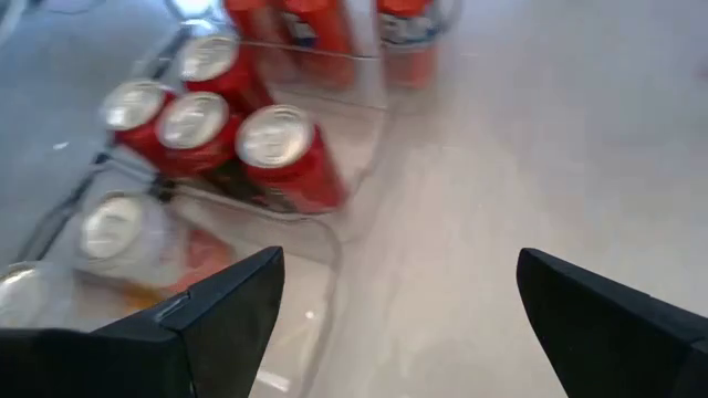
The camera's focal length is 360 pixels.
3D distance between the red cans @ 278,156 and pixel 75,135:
81.0 inches
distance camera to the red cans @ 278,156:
9.9 inches
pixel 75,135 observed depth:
69.7 inches
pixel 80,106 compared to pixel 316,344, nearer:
pixel 316,344
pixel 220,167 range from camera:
11.5 inches
